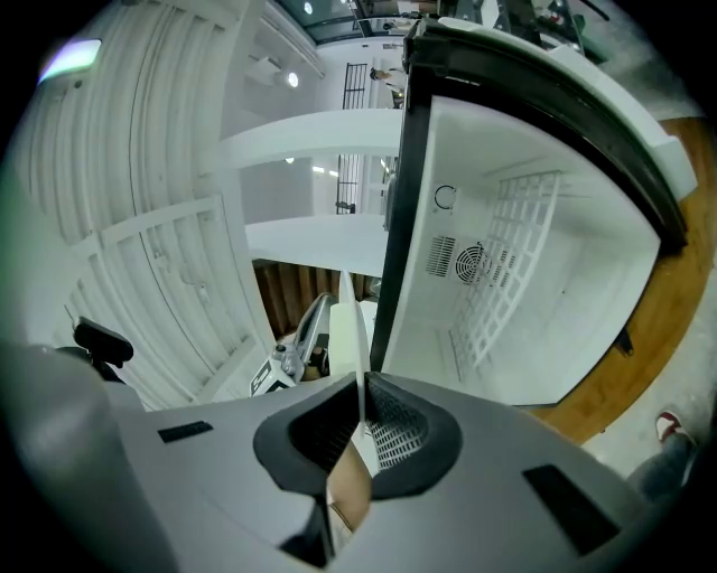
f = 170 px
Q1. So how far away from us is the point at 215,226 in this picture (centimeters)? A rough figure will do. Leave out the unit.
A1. 125

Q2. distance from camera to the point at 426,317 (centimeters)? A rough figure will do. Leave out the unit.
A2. 43

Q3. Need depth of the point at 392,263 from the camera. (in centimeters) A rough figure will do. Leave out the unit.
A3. 16

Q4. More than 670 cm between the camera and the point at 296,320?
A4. No

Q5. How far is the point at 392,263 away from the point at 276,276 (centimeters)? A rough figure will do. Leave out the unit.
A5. 233

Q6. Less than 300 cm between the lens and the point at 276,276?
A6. Yes

